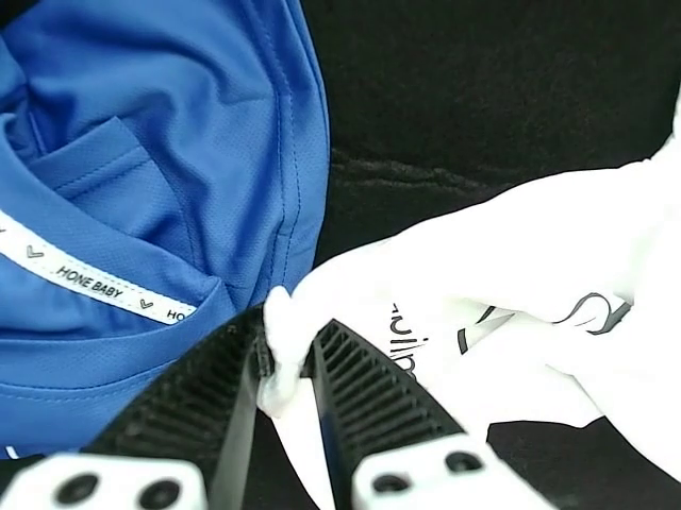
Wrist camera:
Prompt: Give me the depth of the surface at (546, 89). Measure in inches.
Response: approx. 7.0in

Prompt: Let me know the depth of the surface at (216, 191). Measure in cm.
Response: approx. 18.2cm

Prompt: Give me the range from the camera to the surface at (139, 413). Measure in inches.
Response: approx. 3.5in

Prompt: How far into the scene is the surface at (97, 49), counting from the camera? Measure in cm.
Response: approx. 17.0cm

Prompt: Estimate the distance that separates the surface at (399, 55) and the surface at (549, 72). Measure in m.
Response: approx. 0.055m

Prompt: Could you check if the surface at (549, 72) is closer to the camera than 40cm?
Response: yes

